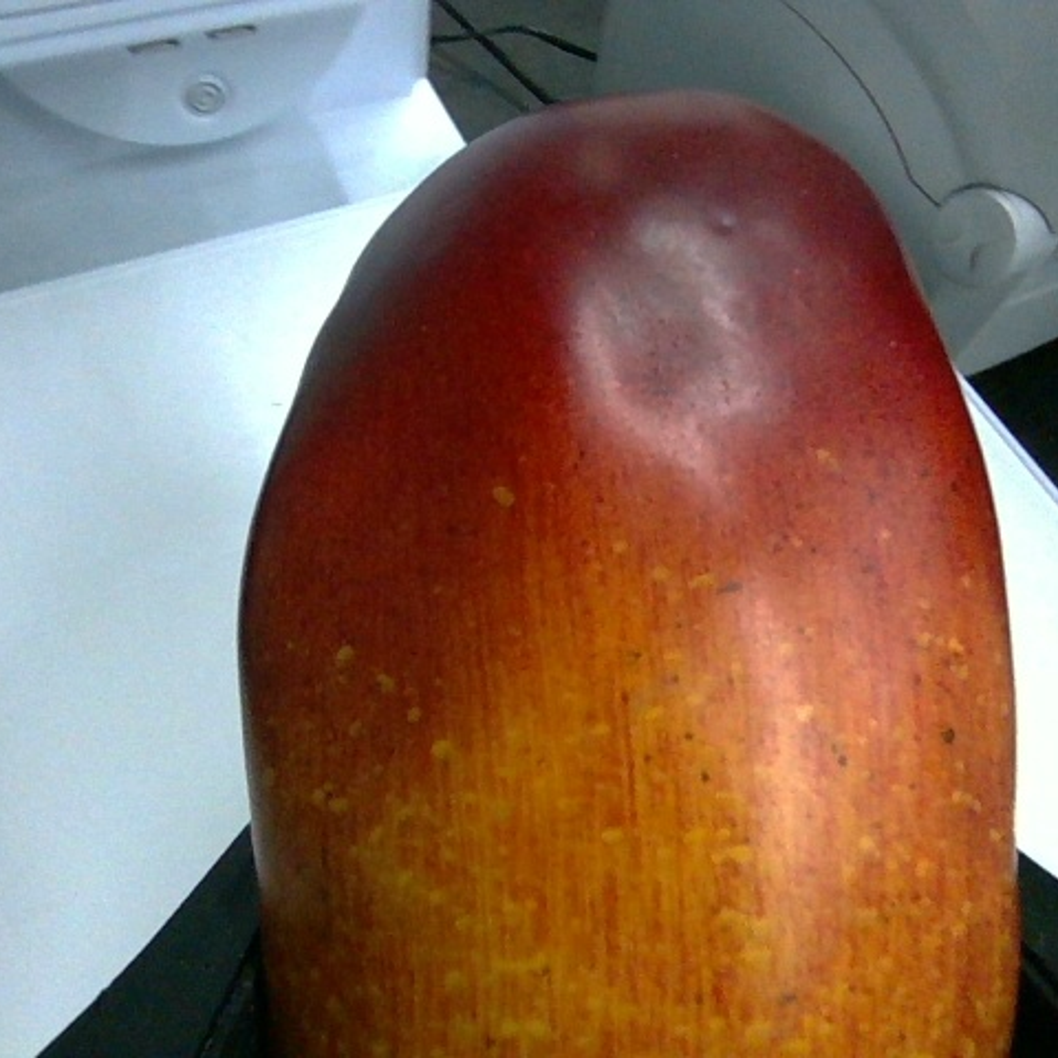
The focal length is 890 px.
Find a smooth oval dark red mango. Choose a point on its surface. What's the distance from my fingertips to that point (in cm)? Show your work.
Where the fingertips would meet: pixel (580, 749), depth ≈ 10.0 cm
Smooth oval dark red mango: pixel (638, 640), depth ≈ 5.8 cm
Forward = object depth - fingertip depth = 5.8 - 10.0 = -4.2 cm
Right of the fingertips ≈ 0.0 cm
Down from the fingertips ≈ -1.7 cm
Total distance = √(forward² + right² + down²) = √((-4.2)² + 0.0² + (-1.7)²) = 4.5 cm
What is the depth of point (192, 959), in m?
0.067
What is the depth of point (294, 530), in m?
0.068
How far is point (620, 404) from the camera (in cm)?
6.2
